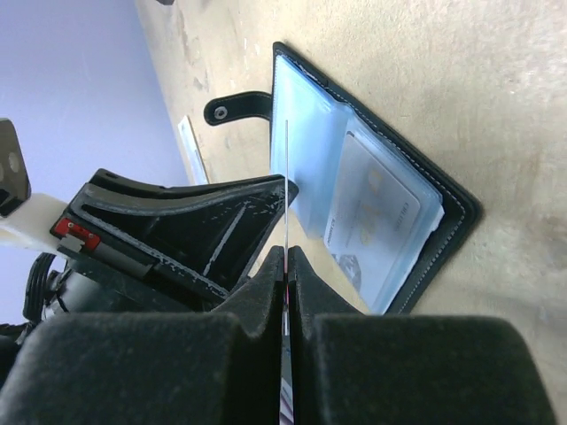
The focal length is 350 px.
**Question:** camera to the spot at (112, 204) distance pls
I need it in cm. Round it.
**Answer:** 17 centimeters.

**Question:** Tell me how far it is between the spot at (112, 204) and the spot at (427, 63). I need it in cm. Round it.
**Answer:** Close to 16 centimeters.

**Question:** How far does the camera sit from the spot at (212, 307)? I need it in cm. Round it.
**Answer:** I'd estimate 20 centimeters.

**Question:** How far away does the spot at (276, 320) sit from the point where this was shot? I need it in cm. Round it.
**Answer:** Depth: 8 centimeters.

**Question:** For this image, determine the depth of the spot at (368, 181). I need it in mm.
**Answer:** Around 166 millimeters.

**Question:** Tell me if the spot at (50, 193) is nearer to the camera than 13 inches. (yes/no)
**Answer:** no

